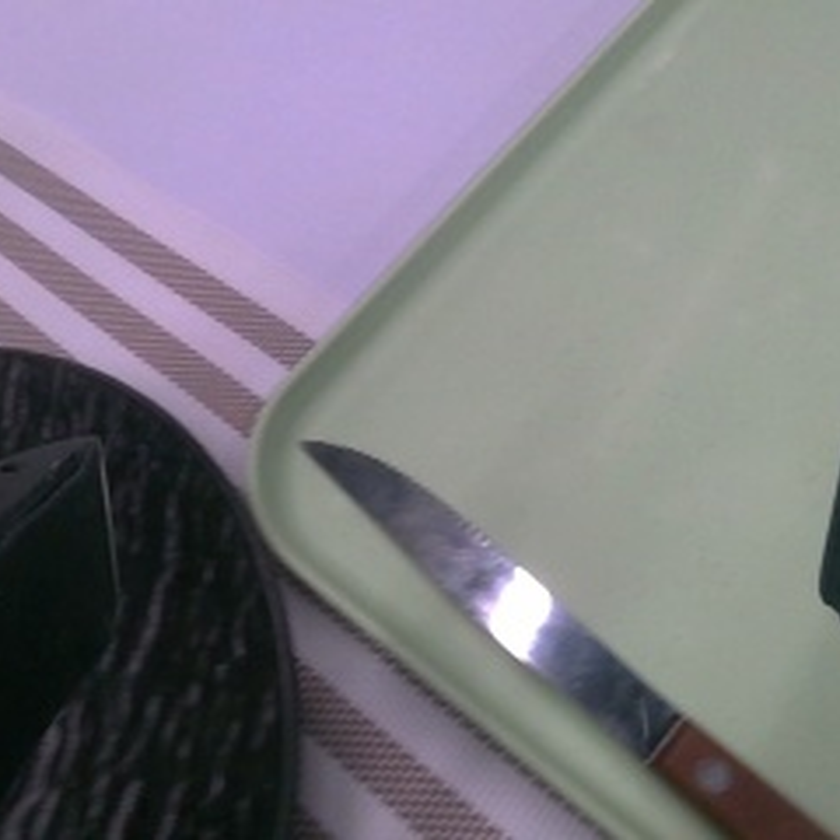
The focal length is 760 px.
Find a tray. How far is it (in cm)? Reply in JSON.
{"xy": [789, 250], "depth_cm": 20.4}
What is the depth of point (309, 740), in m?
0.165
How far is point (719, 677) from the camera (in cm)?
15.6
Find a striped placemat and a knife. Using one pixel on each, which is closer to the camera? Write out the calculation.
Striped placemat: at (96, 278), depth ≈ 23.6 cm
Knife: at (488, 586), depth ≈ 17.1 cm
Comparison: 17.1 < 23.6
Closer: knife
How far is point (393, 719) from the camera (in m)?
0.165
